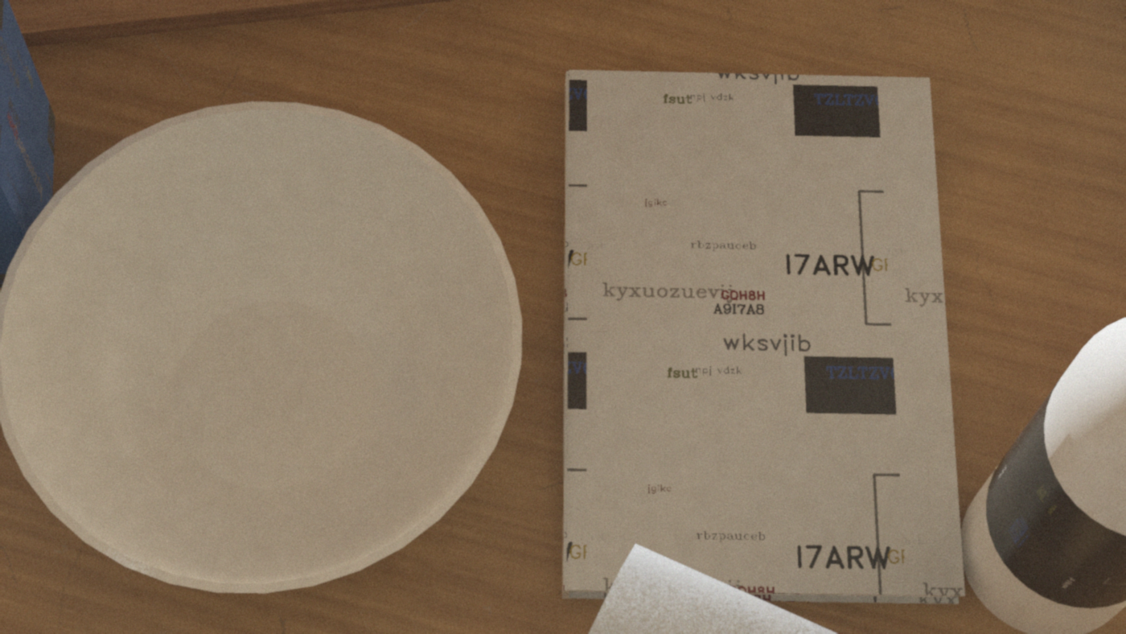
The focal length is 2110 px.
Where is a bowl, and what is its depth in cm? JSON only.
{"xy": [257, 347], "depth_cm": 72.2}
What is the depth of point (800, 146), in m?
0.750
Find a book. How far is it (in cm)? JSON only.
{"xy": [757, 336], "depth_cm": 72.2}
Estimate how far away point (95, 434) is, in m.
0.693
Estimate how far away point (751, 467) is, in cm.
70.4
